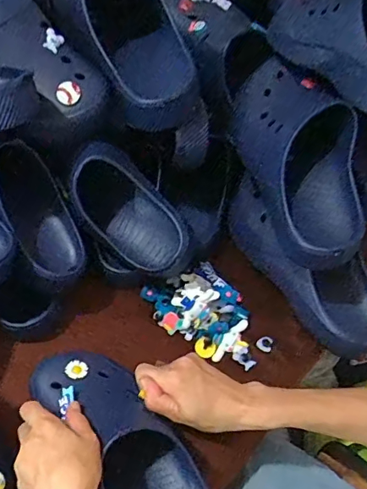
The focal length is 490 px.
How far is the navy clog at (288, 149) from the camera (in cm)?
54.8
